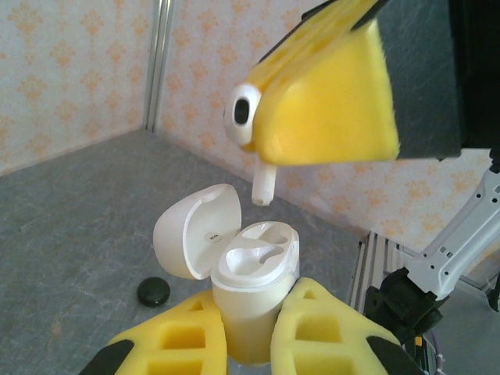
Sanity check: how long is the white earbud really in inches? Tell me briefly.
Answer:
Maybe 0.6 inches.
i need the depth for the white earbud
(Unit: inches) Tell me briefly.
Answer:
Approximately 2.9 inches.
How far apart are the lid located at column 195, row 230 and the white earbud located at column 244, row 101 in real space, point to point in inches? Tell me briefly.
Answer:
1.5 inches or so.
